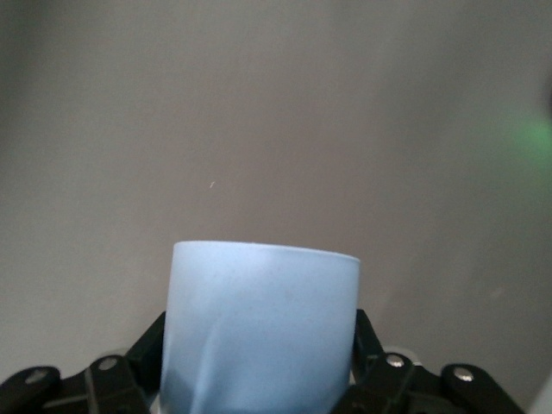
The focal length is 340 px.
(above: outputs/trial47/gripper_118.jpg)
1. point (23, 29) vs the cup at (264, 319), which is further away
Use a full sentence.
Between point (23, 29) and the cup at (264, 319), the greater distance from the camera belongs to point (23, 29).
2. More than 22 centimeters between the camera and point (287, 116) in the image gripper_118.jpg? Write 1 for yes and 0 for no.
1
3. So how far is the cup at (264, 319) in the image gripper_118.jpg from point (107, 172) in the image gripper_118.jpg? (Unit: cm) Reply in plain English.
Straight-line distance, the cup at (264, 319) in the image gripper_118.jpg to point (107, 172) in the image gripper_118.jpg: 47.8 centimeters.
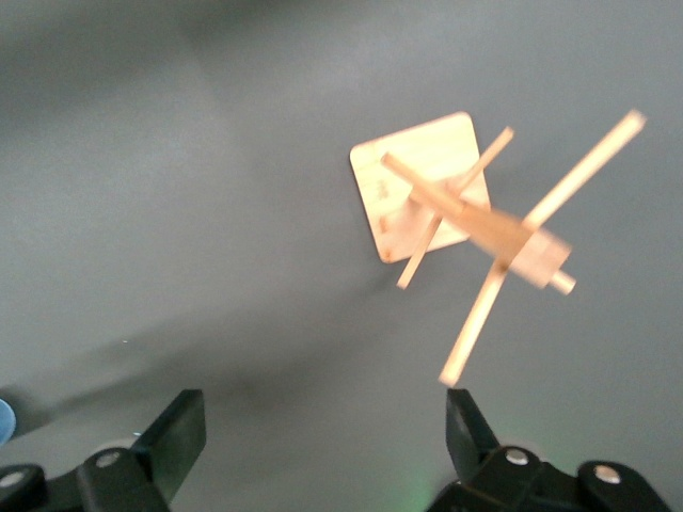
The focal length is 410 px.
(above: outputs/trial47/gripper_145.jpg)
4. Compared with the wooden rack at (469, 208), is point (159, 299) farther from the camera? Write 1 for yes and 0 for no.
1
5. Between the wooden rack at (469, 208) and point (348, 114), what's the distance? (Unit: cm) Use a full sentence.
The distance of the wooden rack at (469, 208) from point (348, 114) is about 27.1 centimeters.
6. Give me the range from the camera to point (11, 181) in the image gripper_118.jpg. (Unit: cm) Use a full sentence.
Relative to the camera, point (11, 181) in the image gripper_118.jpg sits at a depth of 49.8 centimeters.
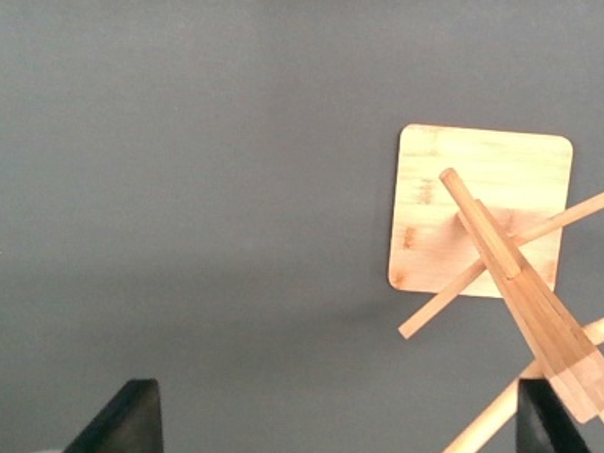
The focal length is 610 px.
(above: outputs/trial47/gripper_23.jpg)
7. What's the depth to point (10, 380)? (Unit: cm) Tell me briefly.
The z-distance from the camera to point (10, 380) is 67.4 centimeters.
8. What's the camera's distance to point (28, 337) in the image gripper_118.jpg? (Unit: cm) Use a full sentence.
From the lens, point (28, 337) in the image gripper_118.jpg is about 54.4 centimeters away.
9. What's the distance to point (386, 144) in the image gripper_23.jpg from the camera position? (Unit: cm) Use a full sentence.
The distance from the camera to point (386, 144) in the image gripper_23.jpg comes out to 57.0 centimeters.
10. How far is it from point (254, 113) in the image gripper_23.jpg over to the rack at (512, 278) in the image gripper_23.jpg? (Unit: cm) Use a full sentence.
The real-world distance between point (254, 113) in the image gripper_23.jpg and the rack at (512, 278) in the image gripper_23.jpg is approximately 31.6 centimeters.
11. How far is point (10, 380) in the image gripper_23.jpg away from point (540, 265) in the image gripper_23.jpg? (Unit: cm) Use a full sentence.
The vector from point (10, 380) in the image gripper_23.jpg to point (540, 265) in the image gripper_23.jpg has a length of 55.5 centimeters.
